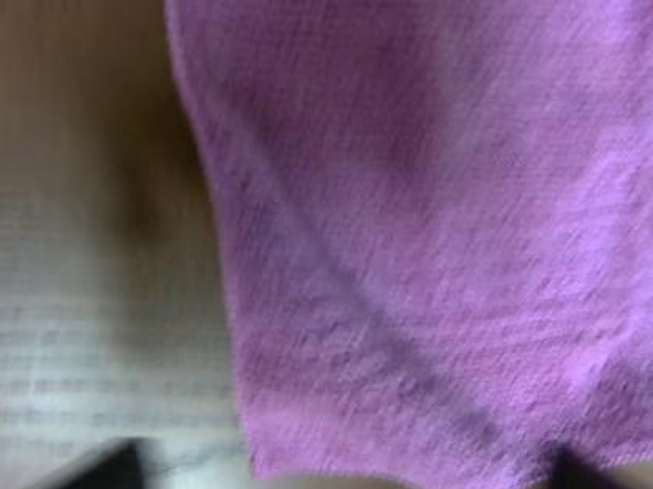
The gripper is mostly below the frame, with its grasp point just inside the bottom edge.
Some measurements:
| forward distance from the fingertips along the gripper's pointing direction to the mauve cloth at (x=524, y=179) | 9.6 cm |
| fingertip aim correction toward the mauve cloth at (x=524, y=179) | right by 6.1 cm; up by 3.0 cm |
